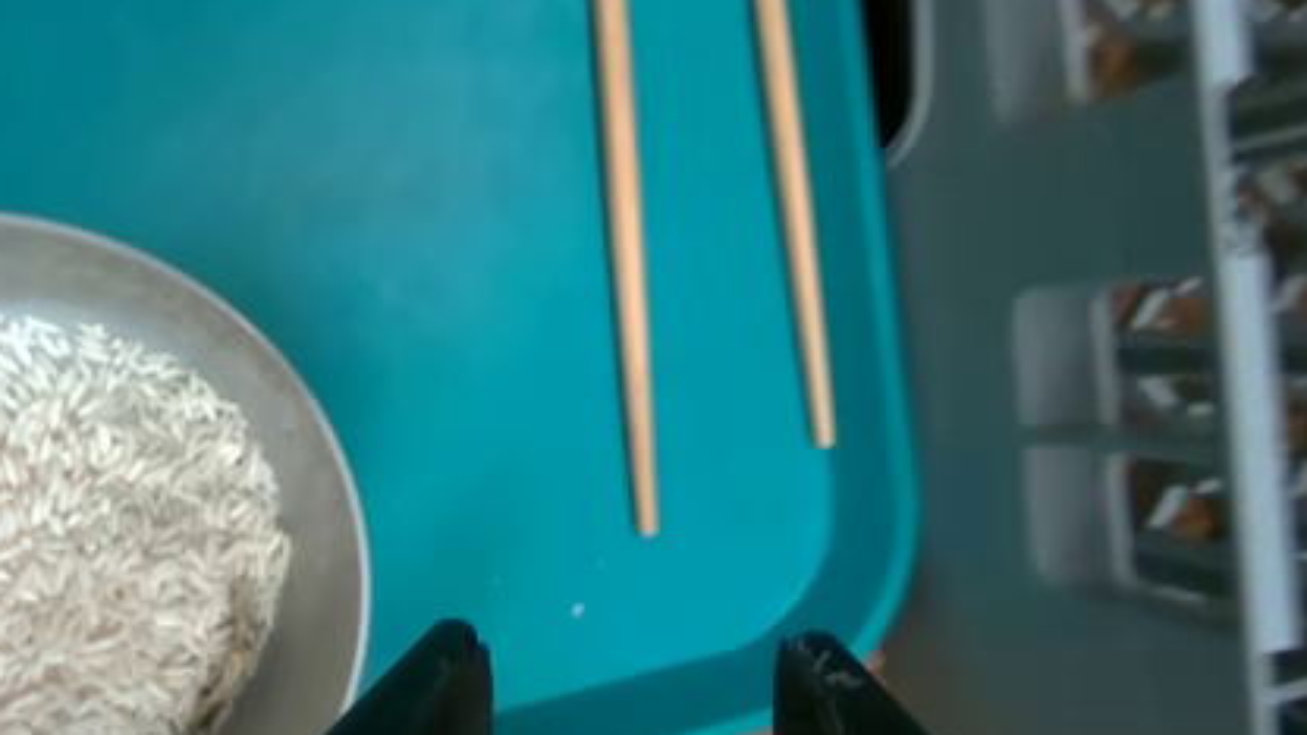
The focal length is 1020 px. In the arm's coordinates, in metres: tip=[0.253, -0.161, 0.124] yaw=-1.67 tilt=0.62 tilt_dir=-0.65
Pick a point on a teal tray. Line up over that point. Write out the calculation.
Teal tray: pixel (164, 7)
Spot straight below the gripper: (419, 510)
Gap right in the picture ≈ -0.053 m
Gap up in the picture ≈ 0.101 m
Picture right, in the arm's axes = (cos(yaw), sin(yaw)) = (cos(-1.67), sin(-1.67)) = (-0.099, -0.995)
Picture up, in the arm's axes = (-sin(yaw), cos(yaw)) = (0.995, -0.099)
Move = gap right * picture right + gap up * picture up = -0.053 * (-0.099, -0.995) + 0.101 * (0.995, -0.099) = (0.106, 0.043) m
Goal = tip + move = (0.253, -0.161) + (0.106, 0.043) = (0.359, -0.118) m
Distance to move = sqrt(0.106^2 + 0.043^2) = 0.114 m
Lined up to begin with (within 0.02 m)? 0.114 >= 0.02, so no
